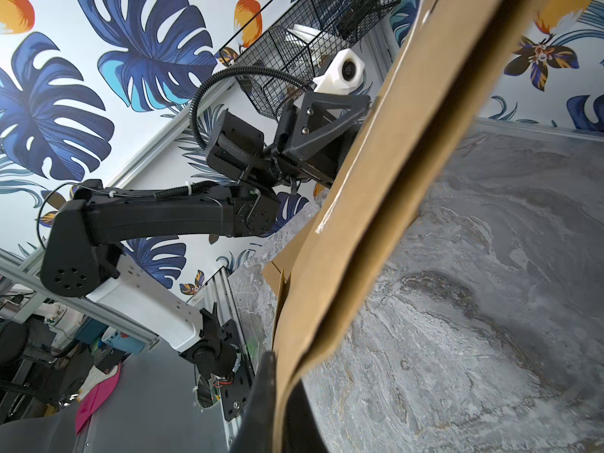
Q1. What's the range from the camera to pixel (462, 265) (centimeters)? Leave out the unit.
A1. 45.9

Q2. What's the range from the camera to pixel (188, 100) (centimeters)? Leave out the unit.
A2. 56.6

Q3. What's the range from the camera to pixel (406, 394) (centimeters)? Leave out the unit.
A3. 38.8

Q4. What's the range from the camera to pixel (578, 362) (centimeters)? Leave out the unit.
A4. 33.2

